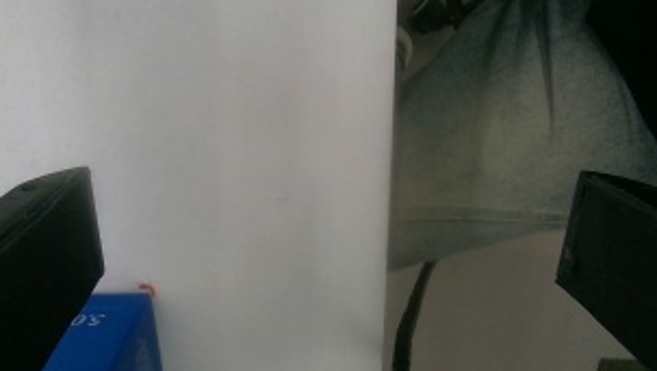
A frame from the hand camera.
Let me know whether pixel [606, 350] is farther from the camera than 500 mm. (yes/no)

yes

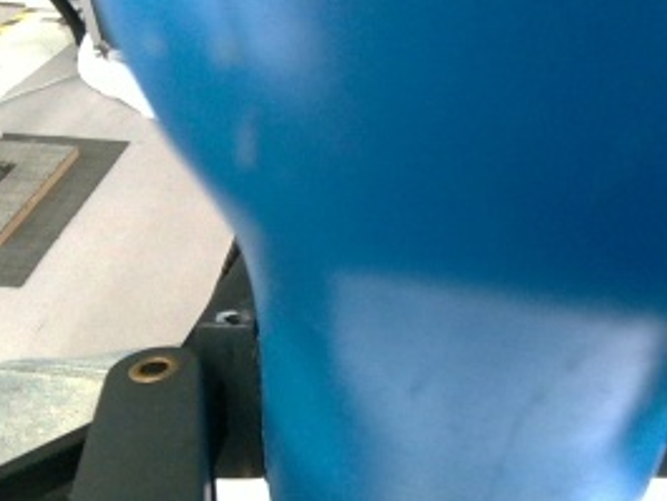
Let me know whether the bottle @ [497, 129] is farther from the camera than 58 mm. (yes/no)

no

